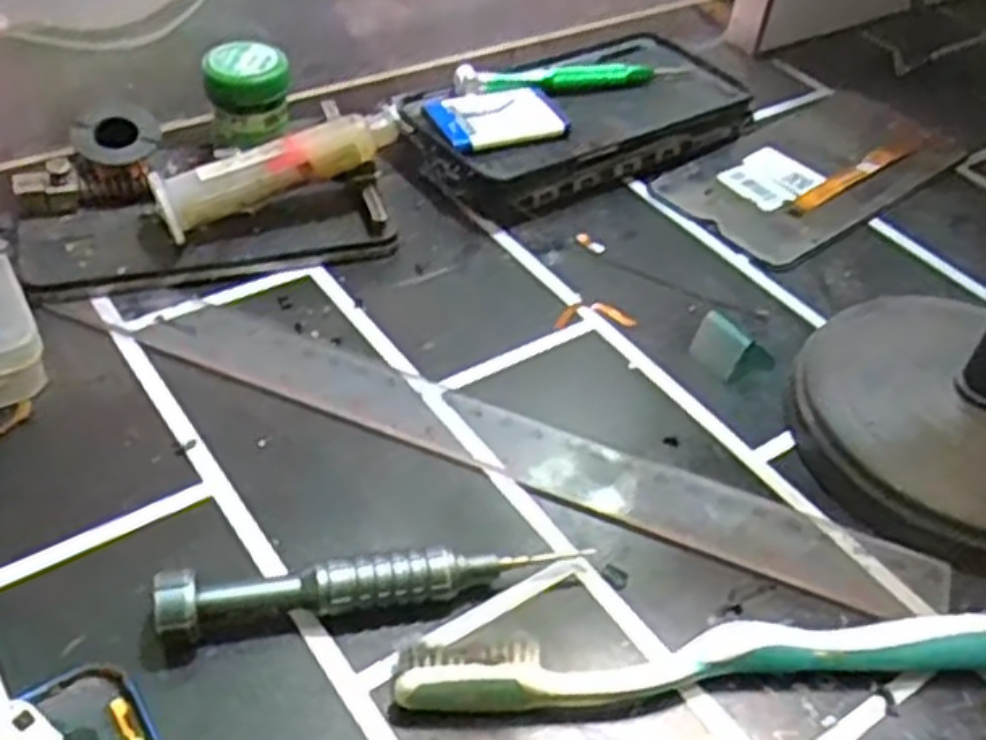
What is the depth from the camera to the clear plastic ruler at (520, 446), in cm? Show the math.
Opposite edges: (168, 322), (939, 599)
True size parallel to the image plane ≈ 25.2 cm
Size in pixels = √((939 - 168)² + (599 - 322)²) = 819 px
Focal length ≈ 1000 px
Distance = focal length × true size / size in pixels = 1000 × 25.2 / 819 = 30.8 cm
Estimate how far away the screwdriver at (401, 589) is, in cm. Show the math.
Opposite edges: (152, 595), (597, 552)
True size parallel to the image plane ≈ 11.5 cm
Size in pixels = √((597 - 152)² + (595 - 552)²) = 447 px
Distance = focal length × true size / size in pixels = 1000 × 11.5 / 447 = 25.7 cm
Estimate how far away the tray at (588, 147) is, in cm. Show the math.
Opposite edges: (425, 170), (740, 81)
True size parallel to the image plane ≈ 14.2 cm
Size in pixels = √((740 - 425)² + (170 - 81)²) = 327 px
Distance = focal length × true size / size in pixels = 1000 × 14.2 / 327 = 43.4 cm
